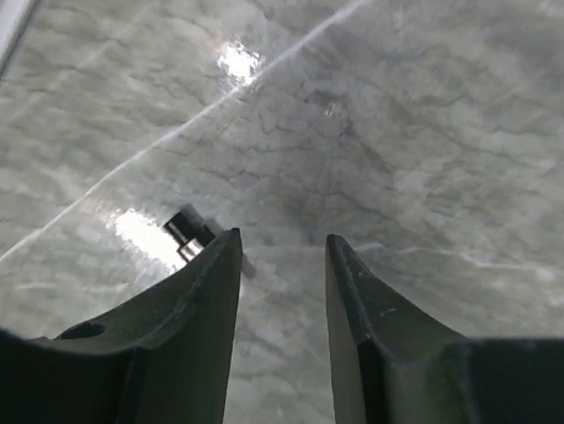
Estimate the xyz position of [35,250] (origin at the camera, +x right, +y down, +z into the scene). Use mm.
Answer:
(-100, 15, 203)

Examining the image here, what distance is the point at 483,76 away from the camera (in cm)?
18.3

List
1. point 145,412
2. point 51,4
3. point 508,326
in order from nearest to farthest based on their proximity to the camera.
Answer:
point 145,412 < point 51,4 < point 508,326

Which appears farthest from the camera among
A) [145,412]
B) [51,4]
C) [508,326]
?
[508,326]

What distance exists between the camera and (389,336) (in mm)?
74

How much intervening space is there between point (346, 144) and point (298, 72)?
33 millimetres

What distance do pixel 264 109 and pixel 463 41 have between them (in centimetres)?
8.1

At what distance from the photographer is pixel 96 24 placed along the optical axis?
0.592 ft

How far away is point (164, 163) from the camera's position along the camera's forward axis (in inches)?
7.60

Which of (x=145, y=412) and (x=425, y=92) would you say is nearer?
(x=145, y=412)

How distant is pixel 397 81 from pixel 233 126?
6.6 centimetres

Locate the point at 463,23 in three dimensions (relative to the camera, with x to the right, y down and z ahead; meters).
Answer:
(0.069, -0.072, 0.178)

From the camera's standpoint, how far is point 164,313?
0.281 feet

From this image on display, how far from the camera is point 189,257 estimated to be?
0.655ft

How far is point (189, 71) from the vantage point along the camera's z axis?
0.184m

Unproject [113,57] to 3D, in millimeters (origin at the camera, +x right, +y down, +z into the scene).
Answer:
(-63, -58, 183)

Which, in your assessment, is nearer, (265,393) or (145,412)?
(145,412)

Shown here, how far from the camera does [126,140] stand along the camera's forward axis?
0.626ft

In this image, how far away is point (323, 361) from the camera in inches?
8.39

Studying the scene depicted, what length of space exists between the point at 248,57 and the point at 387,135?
0.062 metres

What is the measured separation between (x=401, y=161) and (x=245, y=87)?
6.7cm

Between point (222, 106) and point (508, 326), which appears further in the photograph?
point (508, 326)

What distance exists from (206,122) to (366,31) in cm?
7.0
